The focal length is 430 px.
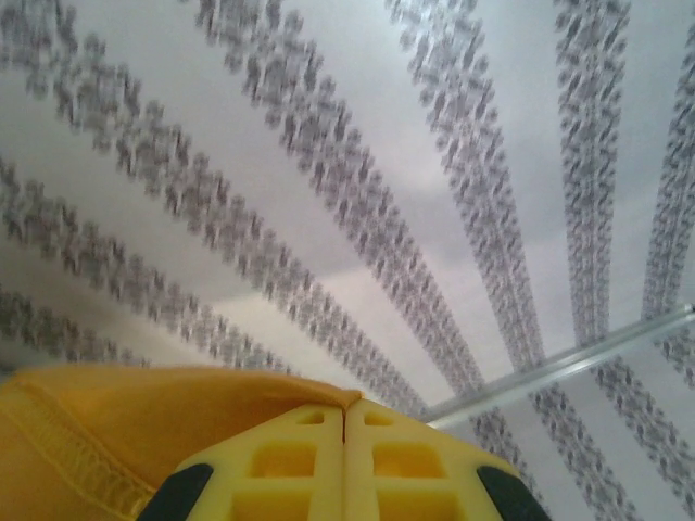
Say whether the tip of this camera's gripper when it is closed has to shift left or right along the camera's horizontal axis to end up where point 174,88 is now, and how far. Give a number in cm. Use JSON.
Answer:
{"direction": "left", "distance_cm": 13.5}

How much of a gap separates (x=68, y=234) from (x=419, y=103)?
1.204ft

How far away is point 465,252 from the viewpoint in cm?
58.9

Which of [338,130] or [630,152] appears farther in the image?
[630,152]

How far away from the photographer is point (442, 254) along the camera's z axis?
58.1 centimetres

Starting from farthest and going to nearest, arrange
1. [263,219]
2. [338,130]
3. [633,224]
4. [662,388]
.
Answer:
[662,388] → [633,224] → [263,219] → [338,130]

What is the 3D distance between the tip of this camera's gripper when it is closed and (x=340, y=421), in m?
0.016

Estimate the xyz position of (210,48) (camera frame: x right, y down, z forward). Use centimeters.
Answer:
(-10.1, -16.7, 32.8)

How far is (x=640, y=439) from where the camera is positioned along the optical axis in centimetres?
78.1

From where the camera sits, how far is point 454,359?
0.811 metres

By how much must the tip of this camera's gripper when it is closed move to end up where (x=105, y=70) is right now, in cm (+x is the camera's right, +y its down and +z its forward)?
(-17.9, -18.2, 22.8)

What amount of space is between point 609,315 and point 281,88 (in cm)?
77.5

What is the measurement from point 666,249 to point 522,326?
262 mm

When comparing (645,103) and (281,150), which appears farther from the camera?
(645,103)

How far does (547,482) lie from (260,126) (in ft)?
2.734

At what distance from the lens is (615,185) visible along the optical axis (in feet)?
1.839

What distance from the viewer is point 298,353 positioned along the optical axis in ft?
2.215

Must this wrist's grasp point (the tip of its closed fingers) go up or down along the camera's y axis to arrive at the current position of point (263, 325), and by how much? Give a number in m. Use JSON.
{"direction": "down", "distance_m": 0.051}

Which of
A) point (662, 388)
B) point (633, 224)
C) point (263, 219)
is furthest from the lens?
point (662, 388)

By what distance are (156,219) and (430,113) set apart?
0.294 meters

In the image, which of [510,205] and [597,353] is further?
[597,353]

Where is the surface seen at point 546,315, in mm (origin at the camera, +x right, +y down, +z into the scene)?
(375, 93, 771)

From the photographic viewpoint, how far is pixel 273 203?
452 mm

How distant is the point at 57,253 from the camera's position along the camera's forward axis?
0.431 meters

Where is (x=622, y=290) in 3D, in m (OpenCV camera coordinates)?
(0.511, 0.047, 0.765)

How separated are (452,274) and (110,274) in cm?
44.2

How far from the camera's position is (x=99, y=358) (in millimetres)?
567
